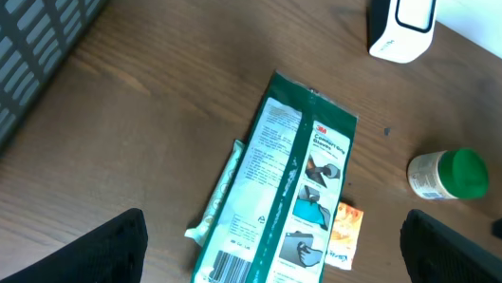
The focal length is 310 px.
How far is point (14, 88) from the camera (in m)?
0.247
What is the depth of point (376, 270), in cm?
41.6
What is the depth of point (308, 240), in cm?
34.6
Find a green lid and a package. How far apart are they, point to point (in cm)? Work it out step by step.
Green lid: pixel (462, 168), depth: about 40.5 cm
Package: pixel (266, 245), depth: about 32.8 cm
Offset in the image plane: about 26.8 cm
Depth offset = 40.5 - 32.8 = 7.7 cm
Total distance = sqrt(offset in the image plane^2 + depth offset^2) = sqrt(26.8^2 + 7.7^2) = 27.9 cm
